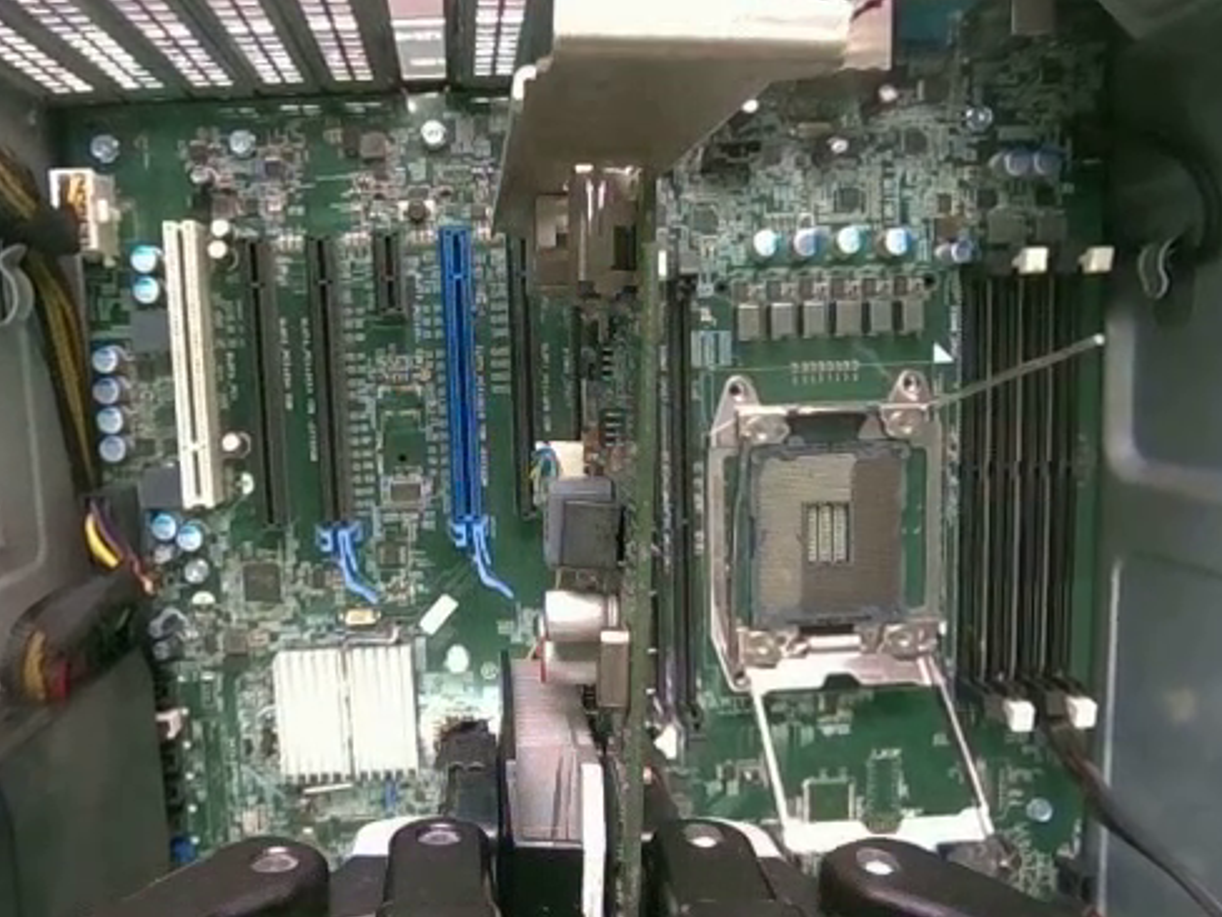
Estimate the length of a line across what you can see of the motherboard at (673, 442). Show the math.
Actual size ≈ 31.6 cm
Edge pixels: (102, 436), (1094, 447)
Apparent size = √((1094 − 102)² + (447 − 436)²) = 992 px
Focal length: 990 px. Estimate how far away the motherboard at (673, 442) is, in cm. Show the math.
Distance from the camera = focal length × actual size / apparent size = 990 × 31.6 / 992 = 31.5 cm
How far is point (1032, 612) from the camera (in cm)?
32.1
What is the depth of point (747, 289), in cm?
30.9
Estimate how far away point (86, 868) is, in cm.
24.2
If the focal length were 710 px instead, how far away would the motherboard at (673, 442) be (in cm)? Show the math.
Distance from the camera = focal length × actual size / apparent size = 710 × 31.6 / 992 = 22.6 cm
